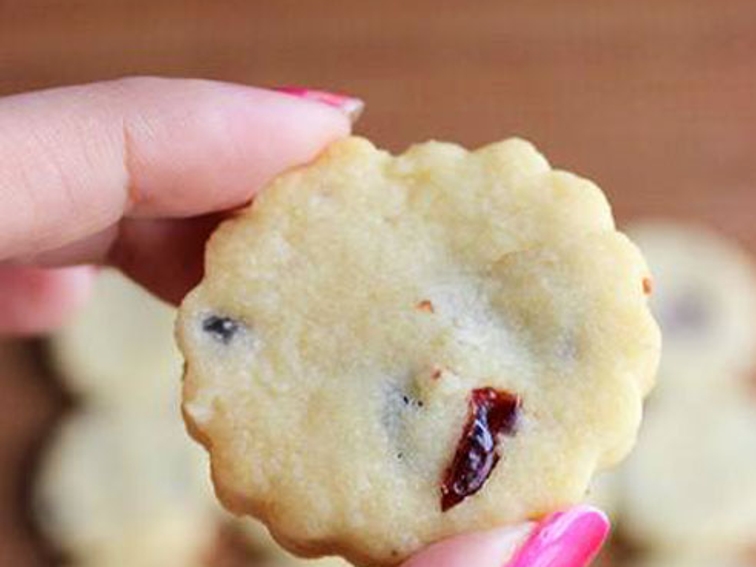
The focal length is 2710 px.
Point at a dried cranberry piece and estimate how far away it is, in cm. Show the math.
Location: (480, 443)
Edges: (444, 512), (504, 391)
Size in the image = √((504 - 444)² + (512 - 391)²) = 135 px
Physical size ≈ 1.2 cm
Distance = focal length · physical size / size in the image = 2710 · 1.2 / 135 = 24.1 cm
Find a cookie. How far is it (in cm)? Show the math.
Location: (417, 346)
Edges: (186, 415), (647, 281)
Size in the image = √((647 - 186)² + (415 - 281)²) = 480 px
Physical size ≈ 4.3 cm
Distance = focal length · physical size / size in the image = 2710 · 4.3 / 480 = 24.3 cm
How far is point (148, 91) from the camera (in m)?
0.269
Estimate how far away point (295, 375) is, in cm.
24.4
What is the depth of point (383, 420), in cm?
24.2
